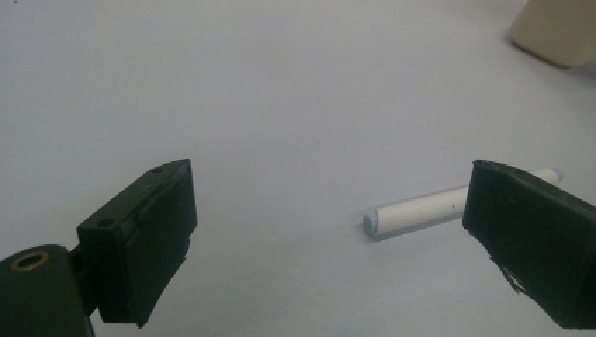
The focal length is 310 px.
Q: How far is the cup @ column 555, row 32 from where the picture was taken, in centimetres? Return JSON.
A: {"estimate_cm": 30.9}
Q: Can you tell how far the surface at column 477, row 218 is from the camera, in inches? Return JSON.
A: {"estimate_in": 3.5}
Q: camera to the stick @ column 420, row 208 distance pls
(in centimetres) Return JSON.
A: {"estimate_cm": 16.5}
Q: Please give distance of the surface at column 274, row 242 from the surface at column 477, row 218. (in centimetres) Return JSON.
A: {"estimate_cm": 9.2}
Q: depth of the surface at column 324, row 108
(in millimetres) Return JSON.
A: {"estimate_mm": 219}
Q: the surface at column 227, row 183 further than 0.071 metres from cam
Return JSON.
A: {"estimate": true}
